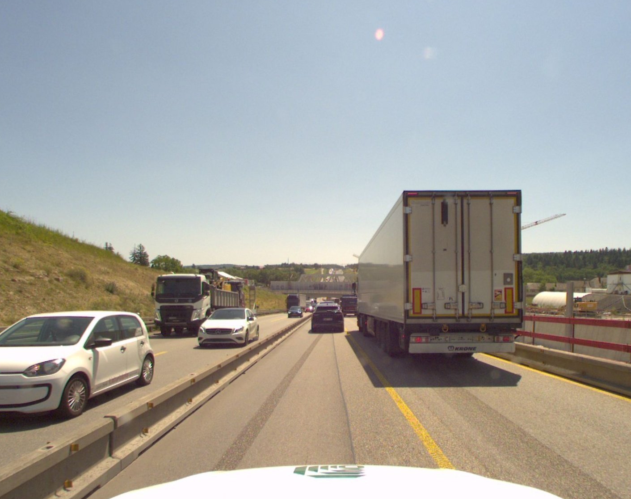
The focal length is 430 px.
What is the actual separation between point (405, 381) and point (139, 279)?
41.1 m

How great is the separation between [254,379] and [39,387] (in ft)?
12.3

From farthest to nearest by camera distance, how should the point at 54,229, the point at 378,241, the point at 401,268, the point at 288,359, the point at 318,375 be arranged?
1. the point at 54,229
2. the point at 378,241
3. the point at 288,359
4. the point at 401,268
5. the point at 318,375

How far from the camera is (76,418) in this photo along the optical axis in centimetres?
569

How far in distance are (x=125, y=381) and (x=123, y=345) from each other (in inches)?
24.1

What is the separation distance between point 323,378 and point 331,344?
7.52m

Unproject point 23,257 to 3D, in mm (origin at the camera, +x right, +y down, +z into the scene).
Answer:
(-18989, 596, 28752)

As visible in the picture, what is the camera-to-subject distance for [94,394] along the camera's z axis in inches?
244

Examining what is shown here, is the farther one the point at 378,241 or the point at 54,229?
the point at 54,229

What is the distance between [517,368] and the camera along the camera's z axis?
9.58m

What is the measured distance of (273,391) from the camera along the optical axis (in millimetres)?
7396

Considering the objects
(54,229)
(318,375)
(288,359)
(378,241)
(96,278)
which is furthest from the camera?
(54,229)

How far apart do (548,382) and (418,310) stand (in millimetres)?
2775

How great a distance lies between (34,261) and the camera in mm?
29494

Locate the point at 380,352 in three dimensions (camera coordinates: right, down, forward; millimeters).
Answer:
(2046, 3164, 13167)

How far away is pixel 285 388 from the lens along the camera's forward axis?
7.65 meters

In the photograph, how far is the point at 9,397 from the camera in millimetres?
6027

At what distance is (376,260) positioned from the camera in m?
15.0

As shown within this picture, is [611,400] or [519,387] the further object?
[519,387]

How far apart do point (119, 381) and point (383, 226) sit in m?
8.52

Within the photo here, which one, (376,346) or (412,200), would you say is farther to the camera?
(376,346)

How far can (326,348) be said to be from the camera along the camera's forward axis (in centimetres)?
1463

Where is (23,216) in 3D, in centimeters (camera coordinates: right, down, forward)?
(-2370, -249, 3630)
